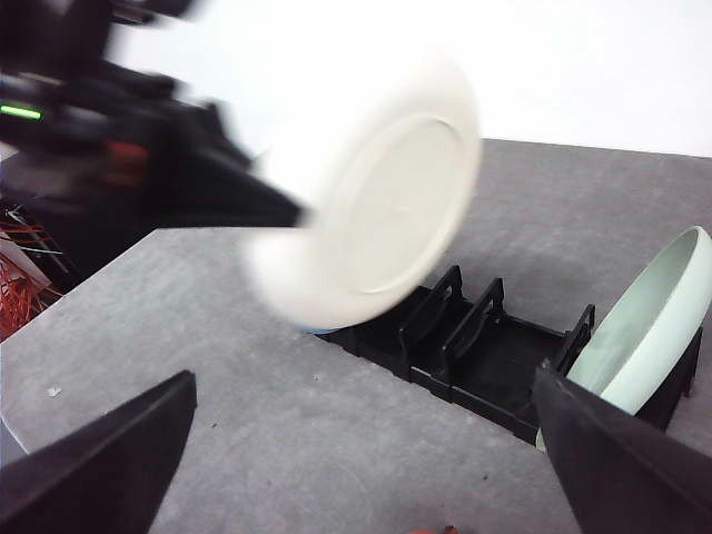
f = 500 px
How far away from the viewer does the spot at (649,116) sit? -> Approximately 683 mm.
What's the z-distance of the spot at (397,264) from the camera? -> 339 mm or so.
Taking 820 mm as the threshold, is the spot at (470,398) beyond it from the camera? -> No.
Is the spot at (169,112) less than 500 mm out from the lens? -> Yes.
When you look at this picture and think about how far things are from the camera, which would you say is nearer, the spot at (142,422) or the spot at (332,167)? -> The spot at (142,422) is nearer.
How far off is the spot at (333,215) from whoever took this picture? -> About 269 mm.
